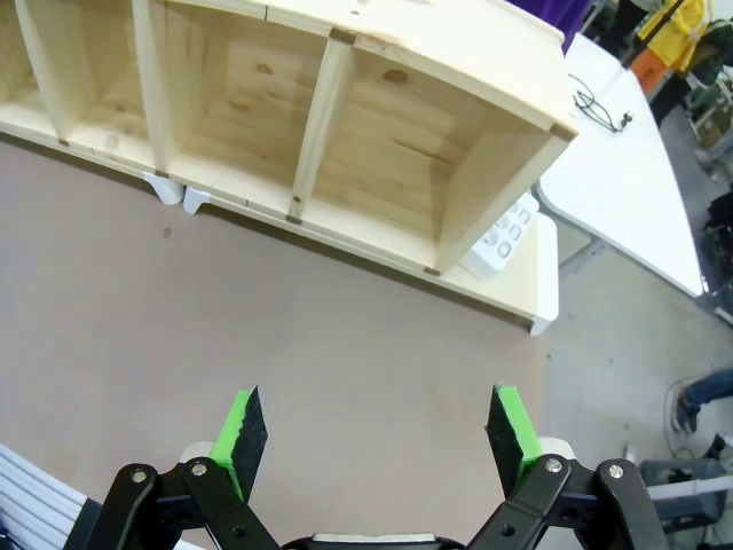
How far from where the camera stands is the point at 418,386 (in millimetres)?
531

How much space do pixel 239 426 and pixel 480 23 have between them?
0.393 metres

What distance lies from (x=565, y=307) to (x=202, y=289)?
70.69 inches

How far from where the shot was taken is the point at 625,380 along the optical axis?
1799 millimetres

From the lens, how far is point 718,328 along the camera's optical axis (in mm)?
2273

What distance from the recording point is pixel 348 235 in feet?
1.692

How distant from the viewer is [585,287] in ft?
6.417

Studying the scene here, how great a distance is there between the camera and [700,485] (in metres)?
1.103

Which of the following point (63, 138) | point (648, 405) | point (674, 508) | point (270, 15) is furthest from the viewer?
point (648, 405)

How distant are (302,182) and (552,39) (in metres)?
0.325

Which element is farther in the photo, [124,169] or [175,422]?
[124,169]

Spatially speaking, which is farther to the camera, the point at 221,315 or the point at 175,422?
the point at 221,315

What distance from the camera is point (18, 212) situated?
459mm

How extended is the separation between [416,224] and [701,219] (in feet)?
11.542

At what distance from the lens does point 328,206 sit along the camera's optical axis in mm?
522

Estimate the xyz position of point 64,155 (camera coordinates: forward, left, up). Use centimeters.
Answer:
(51.6, 48.1, 20.7)

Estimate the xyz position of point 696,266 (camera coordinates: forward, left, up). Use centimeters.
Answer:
(91.6, -93.7, 5.4)

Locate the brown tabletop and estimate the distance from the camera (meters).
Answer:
(345, 345), 0.526 meters

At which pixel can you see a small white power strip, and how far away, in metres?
[501,240], 0.557 metres
